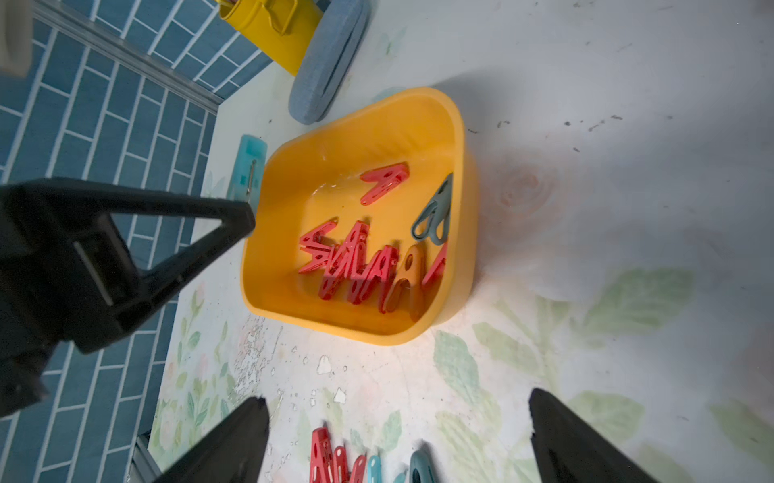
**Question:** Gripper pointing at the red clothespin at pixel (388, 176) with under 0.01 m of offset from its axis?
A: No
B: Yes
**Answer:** A

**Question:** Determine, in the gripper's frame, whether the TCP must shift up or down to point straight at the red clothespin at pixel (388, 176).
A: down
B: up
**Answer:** B

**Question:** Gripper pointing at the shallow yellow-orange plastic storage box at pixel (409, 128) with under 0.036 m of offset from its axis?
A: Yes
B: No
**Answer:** B

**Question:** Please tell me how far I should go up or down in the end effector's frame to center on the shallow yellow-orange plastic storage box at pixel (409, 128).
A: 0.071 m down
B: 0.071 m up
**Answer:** B

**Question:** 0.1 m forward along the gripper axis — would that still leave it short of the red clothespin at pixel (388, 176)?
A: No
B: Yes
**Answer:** B

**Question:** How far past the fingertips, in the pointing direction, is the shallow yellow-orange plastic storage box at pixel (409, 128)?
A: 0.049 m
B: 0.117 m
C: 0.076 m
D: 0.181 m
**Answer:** D

